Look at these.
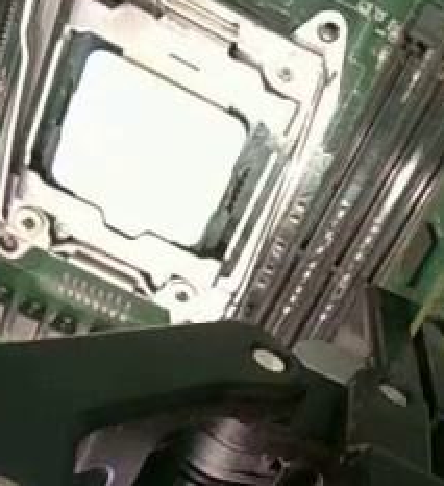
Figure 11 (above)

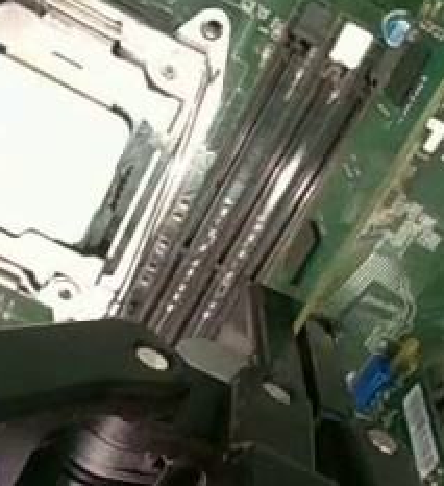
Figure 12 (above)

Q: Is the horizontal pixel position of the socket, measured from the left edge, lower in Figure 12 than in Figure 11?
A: yes
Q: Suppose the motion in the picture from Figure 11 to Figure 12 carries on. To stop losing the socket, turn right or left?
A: left
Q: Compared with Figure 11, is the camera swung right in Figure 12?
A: yes
